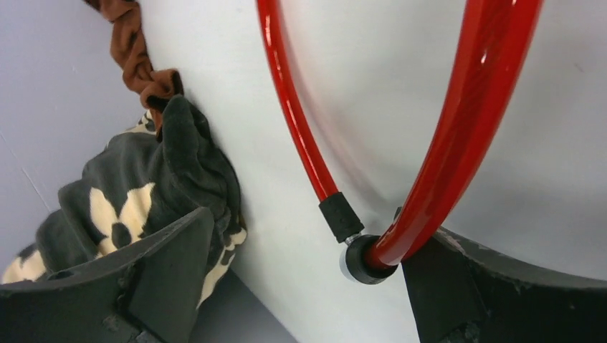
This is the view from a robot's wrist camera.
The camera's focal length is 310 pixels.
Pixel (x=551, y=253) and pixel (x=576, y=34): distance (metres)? Best guess: 0.079 m.
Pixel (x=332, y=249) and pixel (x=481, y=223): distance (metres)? Best guess: 0.142 m.
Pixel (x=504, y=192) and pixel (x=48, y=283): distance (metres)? Best guess: 0.148 m.
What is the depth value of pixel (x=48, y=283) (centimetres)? Pixel (x=48, y=283) sits about 6.5 cm away.
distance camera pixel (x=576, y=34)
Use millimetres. Close to 88 mm.
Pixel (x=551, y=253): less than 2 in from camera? No.
